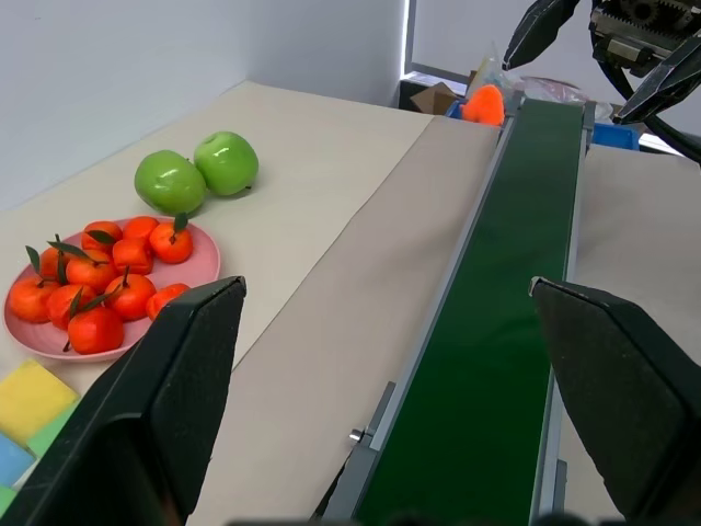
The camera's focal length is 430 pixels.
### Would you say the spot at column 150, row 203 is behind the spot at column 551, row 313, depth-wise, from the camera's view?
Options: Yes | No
Yes

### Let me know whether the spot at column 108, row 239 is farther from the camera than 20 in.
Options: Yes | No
No

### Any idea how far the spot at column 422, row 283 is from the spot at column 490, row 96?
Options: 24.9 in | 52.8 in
24.9 in

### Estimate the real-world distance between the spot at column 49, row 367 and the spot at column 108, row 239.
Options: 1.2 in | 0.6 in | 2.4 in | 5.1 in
5.1 in

